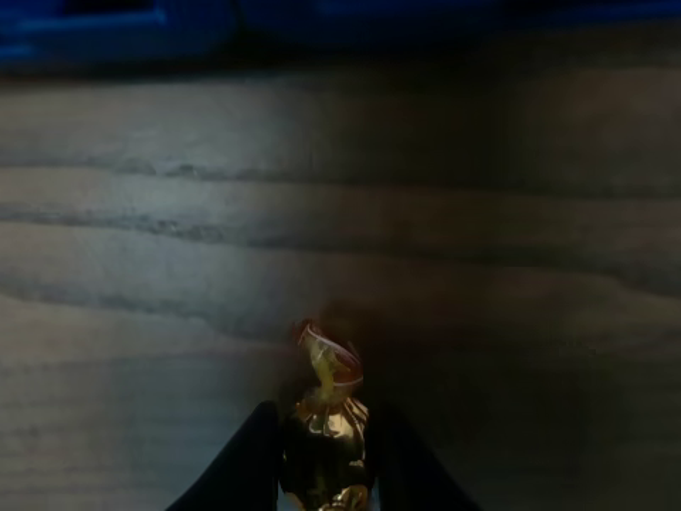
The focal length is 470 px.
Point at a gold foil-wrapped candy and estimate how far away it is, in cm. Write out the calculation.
Pixel: (327, 474)
Endpoints: (291, 415), (368, 415)
Span in pixels = 368 - 291 = 77 px
True span ≈ 1.4 cm
Depth = focal length × true span / span in pixels = 470 × 1.4 / 77 = 8.5 cm
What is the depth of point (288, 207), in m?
0.097
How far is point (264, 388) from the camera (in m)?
0.103
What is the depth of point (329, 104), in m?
0.094
